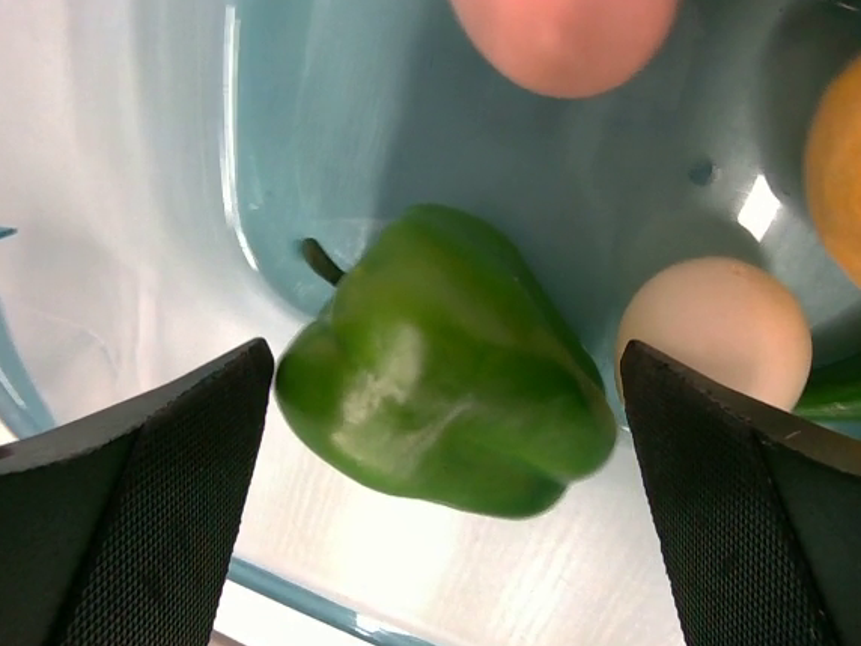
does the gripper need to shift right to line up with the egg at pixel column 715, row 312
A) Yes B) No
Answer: A
